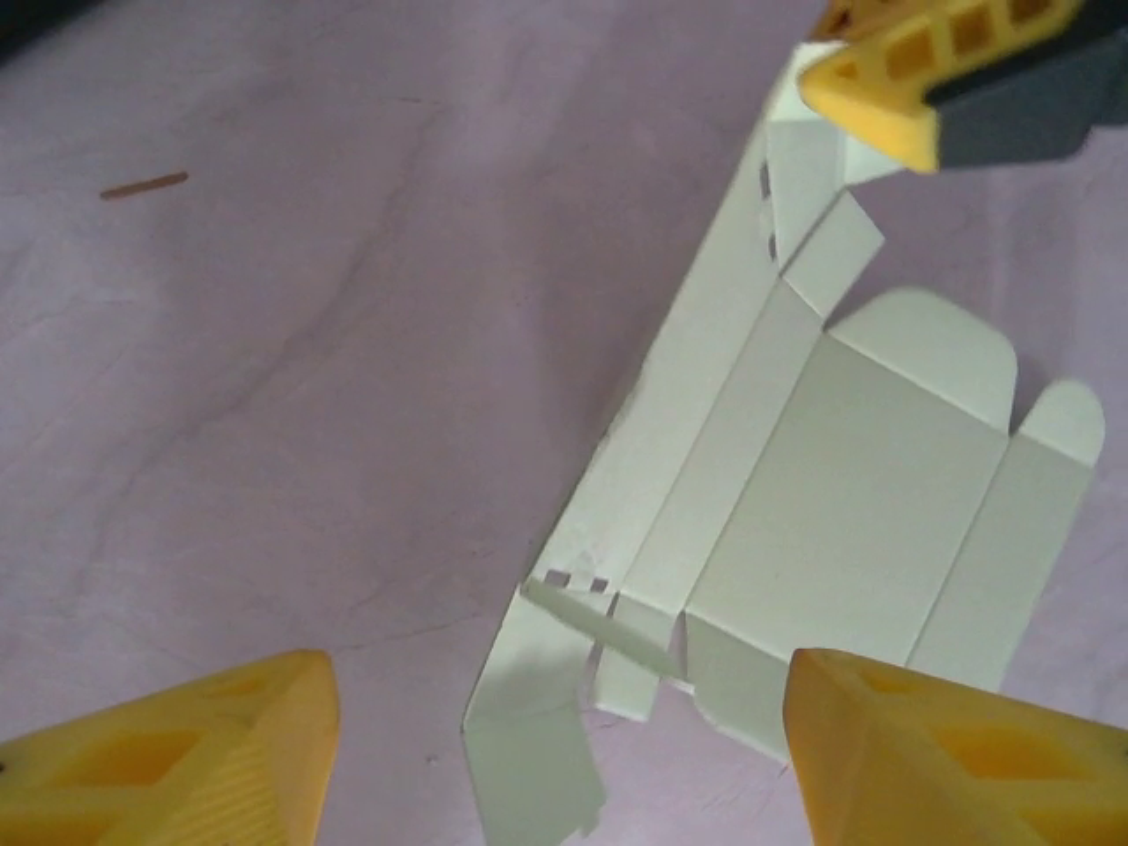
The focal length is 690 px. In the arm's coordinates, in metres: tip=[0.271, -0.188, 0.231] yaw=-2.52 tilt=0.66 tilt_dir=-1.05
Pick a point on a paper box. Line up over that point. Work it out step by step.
Paper box: pixel (846, 492)
Going straight down, the gripper lands at: (519, 602)
Offset right in the picture ~ 0.151 m
Offset up in the picture ~ 0.048 m
Picture right, in the arm's axes = (cos(yaw), sin(yaw)) = (cos(-2.52), sin(-2.52)) = (-0.813, -0.582)
Picture up, in the arm's axes = (-sin(yaw), cos(yaw)) = (0.582, -0.813)
Move = offset right * picture right + offset up * picture up = 0.151 * (-0.813, -0.582) + 0.048 * (0.582, -0.813) = (-0.095, -0.127) m
Target = tip + move = (0.271, -0.188) + (-0.095, -0.127) = (0.176, -0.315) m
Length of the move = sqrt((-0.095)**2 + (-0.127)**2) = 0.159 m
Lined up before moving (within 0.02 m)? 0.159 >= 0.02, so no
